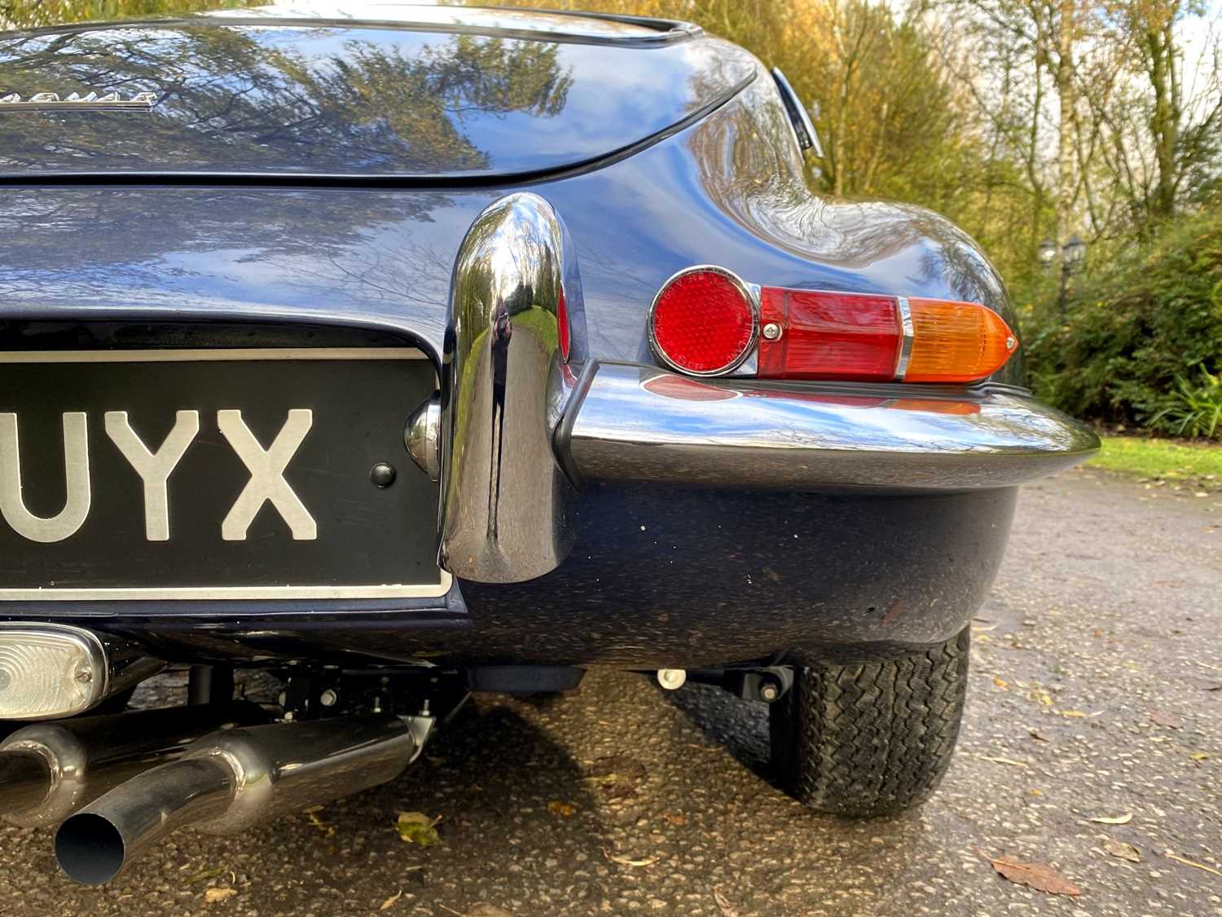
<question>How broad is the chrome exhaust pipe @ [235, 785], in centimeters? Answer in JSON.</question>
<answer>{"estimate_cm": 6.0}</answer>
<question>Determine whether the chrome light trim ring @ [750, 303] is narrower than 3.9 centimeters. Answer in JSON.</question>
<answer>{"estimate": false}</answer>
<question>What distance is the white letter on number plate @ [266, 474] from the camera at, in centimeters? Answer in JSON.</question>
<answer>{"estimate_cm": 82.4}</answer>
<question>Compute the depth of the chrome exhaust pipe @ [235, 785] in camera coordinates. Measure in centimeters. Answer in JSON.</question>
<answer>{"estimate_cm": 81.9}</answer>
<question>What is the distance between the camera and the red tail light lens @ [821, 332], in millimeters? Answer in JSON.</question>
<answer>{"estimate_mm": 840}</answer>
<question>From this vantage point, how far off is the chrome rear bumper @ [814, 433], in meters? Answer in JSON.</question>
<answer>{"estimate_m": 0.767}</answer>
